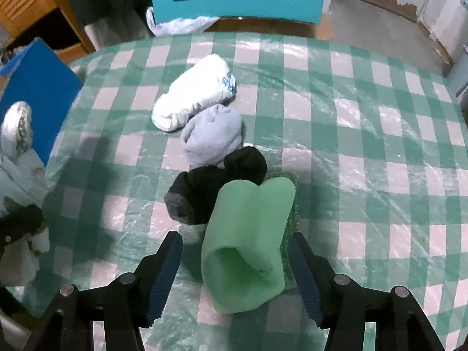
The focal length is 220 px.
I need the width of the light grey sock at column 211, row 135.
~5.2 cm
